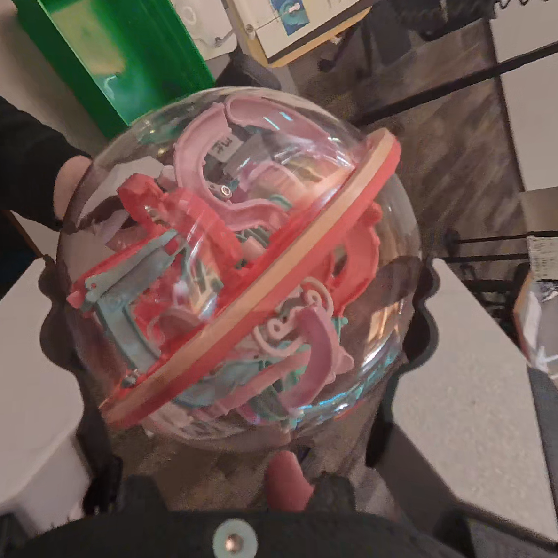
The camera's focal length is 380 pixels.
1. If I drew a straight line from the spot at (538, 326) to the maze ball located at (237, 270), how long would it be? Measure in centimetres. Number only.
284.3
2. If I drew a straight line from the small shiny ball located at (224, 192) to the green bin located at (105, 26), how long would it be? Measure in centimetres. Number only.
73.6
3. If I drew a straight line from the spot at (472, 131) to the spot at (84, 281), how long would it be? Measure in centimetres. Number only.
438.8
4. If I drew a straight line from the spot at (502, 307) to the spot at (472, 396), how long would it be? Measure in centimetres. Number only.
345.2
